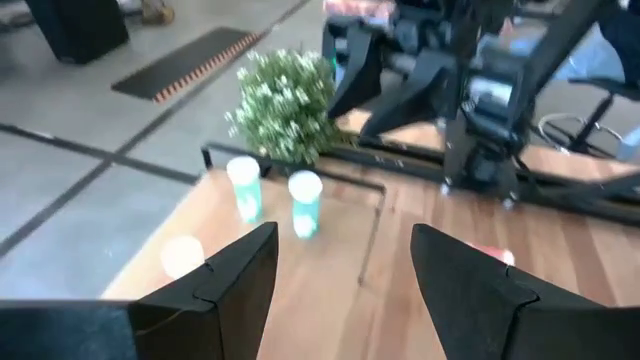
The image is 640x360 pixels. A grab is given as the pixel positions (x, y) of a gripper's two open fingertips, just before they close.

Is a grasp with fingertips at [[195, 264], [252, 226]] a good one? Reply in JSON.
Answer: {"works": false, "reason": "finger_hits_object"}

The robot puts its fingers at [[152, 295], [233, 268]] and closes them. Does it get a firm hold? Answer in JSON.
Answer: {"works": true}

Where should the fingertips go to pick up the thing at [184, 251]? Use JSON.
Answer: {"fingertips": [[152, 275], [233, 273]]}

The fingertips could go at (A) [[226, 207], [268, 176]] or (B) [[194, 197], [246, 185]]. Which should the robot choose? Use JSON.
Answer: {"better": "A", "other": "finger_hits_object"}

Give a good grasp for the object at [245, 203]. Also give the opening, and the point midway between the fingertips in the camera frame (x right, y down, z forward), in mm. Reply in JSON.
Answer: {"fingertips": [[221, 195], [272, 185]], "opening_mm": 48, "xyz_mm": [-71, 7, 309]}

